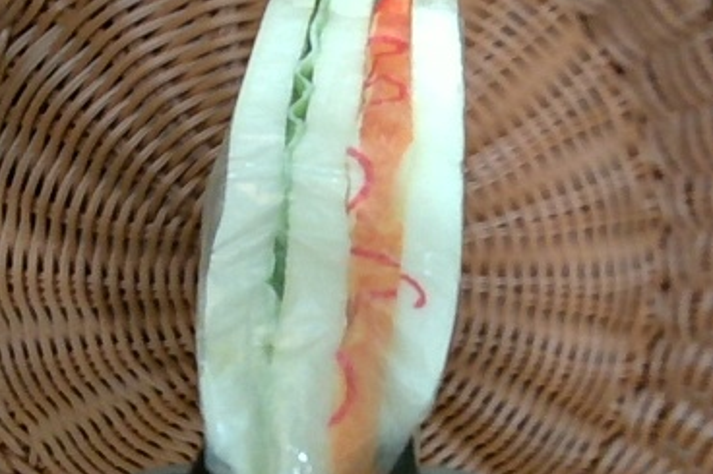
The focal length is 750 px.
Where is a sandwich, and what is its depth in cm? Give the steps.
Position in the image: (334, 337)
Edges: (198, 300), (455, 317)
Size in the image = sqrt((455 - 198)^2 + (317 - 300)^2) = 258 px
Real size ≈ 4.5 cm
Distance = focal length * real size / size in the image = 750 * 4.5 / 258 = 13.1 cm
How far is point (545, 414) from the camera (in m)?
0.24
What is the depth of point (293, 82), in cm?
14.5
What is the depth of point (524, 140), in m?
0.22
